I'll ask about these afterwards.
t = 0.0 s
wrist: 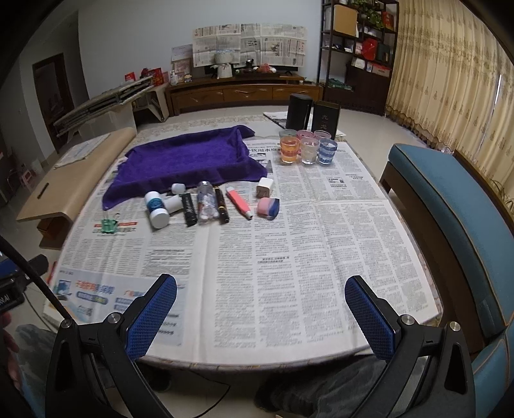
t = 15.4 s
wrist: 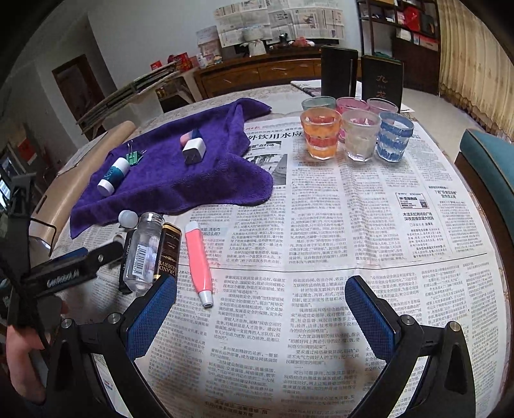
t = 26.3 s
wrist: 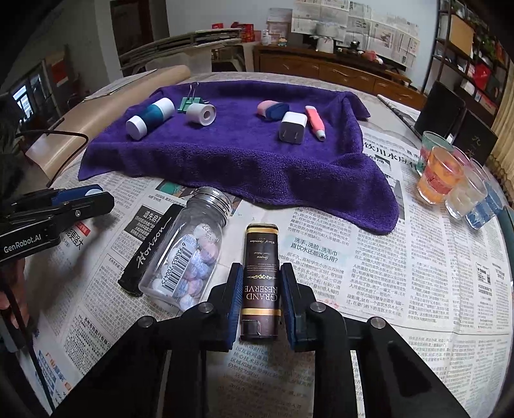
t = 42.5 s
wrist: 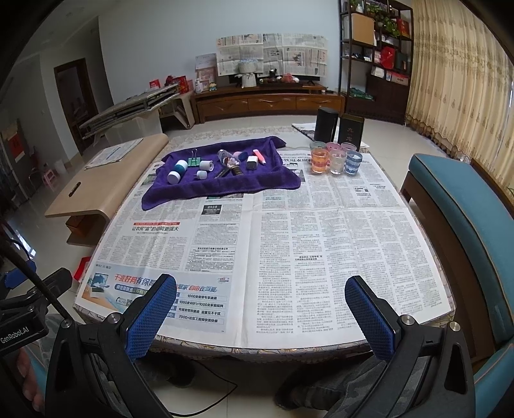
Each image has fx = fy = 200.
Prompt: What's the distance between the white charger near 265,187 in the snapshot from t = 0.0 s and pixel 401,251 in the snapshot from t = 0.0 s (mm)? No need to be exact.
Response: About 278 millimeters

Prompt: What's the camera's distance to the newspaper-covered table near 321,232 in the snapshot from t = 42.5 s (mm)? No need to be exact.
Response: About 355 millimeters

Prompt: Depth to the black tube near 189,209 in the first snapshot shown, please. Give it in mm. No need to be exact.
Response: About 339 millimeters

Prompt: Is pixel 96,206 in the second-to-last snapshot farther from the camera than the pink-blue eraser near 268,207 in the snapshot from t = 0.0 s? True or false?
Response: False

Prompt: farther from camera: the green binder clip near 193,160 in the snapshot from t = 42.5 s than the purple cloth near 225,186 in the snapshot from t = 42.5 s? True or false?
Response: True

